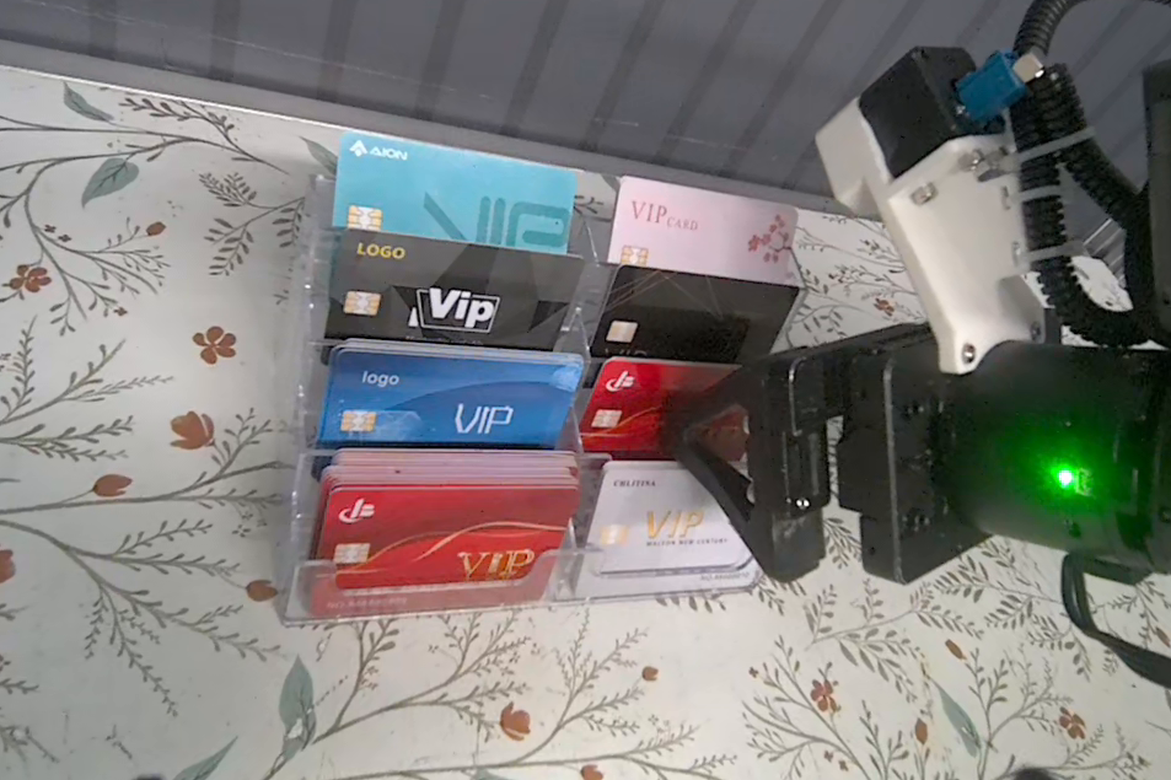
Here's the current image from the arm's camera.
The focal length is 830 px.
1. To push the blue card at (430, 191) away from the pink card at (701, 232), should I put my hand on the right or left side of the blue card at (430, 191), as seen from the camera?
right
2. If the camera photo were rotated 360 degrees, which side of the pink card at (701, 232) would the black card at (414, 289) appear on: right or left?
left
